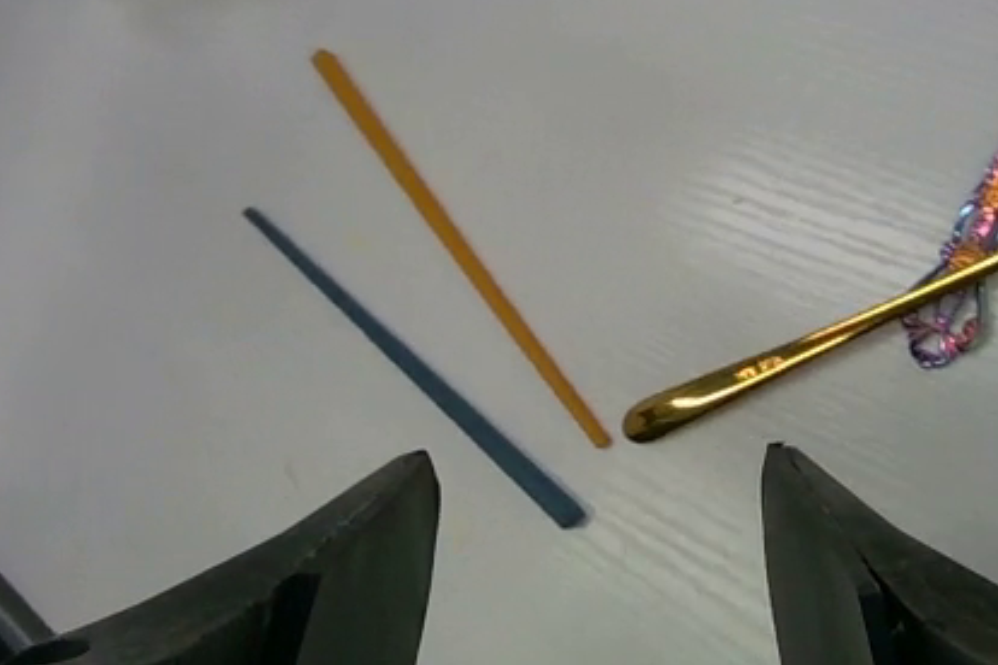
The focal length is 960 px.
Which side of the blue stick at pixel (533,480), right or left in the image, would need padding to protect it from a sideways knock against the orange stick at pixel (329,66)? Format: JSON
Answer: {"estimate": "left"}
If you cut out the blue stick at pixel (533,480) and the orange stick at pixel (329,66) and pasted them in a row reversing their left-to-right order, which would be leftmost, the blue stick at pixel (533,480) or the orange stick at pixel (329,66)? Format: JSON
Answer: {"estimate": "the blue stick"}
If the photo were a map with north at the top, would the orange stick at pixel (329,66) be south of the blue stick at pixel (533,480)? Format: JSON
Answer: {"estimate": "no"}
